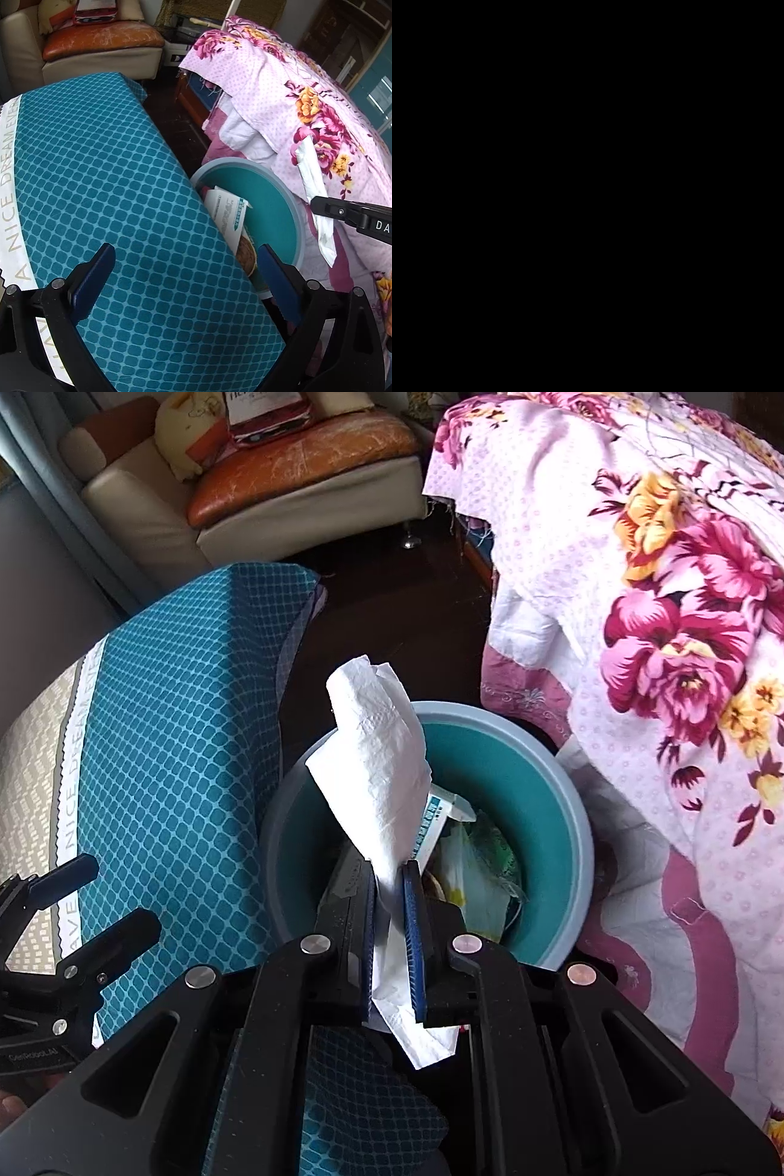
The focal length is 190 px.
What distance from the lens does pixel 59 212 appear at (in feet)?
0.45

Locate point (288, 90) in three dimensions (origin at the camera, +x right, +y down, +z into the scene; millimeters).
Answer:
(219, -244, 341)

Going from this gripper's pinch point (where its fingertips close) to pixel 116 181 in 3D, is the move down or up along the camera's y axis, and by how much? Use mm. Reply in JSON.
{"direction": "up", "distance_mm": 49}

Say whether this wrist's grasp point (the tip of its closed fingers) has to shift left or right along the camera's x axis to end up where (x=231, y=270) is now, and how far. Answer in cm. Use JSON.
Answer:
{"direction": "right", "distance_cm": 4.3}

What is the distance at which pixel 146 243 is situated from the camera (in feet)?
0.51

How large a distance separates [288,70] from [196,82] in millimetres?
337

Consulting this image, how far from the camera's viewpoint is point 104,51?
23.24 inches

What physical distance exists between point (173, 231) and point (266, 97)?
1.252 ft

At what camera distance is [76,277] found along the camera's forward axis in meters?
0.07

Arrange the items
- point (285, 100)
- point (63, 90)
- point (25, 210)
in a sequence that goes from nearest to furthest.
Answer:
point (25, 210)
point (63, 90)
point (285, 100)

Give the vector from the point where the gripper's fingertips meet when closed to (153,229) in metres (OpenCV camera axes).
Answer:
(-0.030, -0.004, 0.033)

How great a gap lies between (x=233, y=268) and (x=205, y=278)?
0.03m

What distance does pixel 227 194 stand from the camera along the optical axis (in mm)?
309

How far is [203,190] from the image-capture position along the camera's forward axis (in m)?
0.31

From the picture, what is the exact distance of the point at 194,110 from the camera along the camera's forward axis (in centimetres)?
71.4

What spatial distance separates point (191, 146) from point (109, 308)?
87.0 cm

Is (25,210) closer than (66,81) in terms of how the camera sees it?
Yes

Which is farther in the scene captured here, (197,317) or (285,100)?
(285,100)

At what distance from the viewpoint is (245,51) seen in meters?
0.39

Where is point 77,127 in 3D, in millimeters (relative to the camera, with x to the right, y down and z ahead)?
(-147, -87, 186)

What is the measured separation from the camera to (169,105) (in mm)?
1024

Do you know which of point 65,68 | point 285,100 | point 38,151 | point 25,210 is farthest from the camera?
point 65,68

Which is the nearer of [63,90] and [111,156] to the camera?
[111,156]

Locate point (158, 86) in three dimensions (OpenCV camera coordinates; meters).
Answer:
(-0.244, -0.748, 1.090)

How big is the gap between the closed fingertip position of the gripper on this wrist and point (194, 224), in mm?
47

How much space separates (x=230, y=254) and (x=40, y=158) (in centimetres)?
23.3

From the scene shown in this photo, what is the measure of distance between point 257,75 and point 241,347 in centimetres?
51.4
